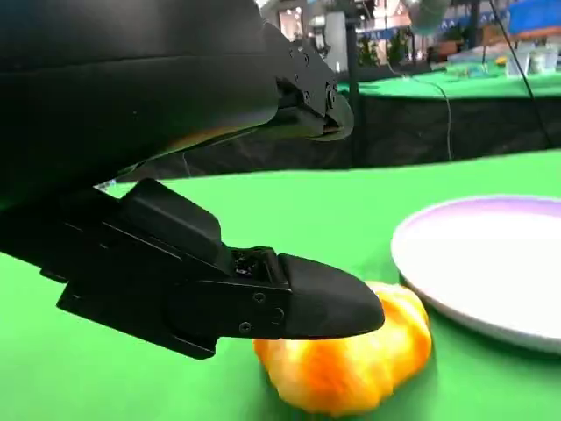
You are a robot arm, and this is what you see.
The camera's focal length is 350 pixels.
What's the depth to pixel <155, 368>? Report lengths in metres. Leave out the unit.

0.230

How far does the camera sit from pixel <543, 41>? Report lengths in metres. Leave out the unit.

0.836

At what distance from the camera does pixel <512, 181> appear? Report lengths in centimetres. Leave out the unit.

44.4

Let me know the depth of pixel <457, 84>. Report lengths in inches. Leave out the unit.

33.2

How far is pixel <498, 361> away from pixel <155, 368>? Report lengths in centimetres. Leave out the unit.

21.2

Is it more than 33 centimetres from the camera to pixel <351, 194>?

Yes

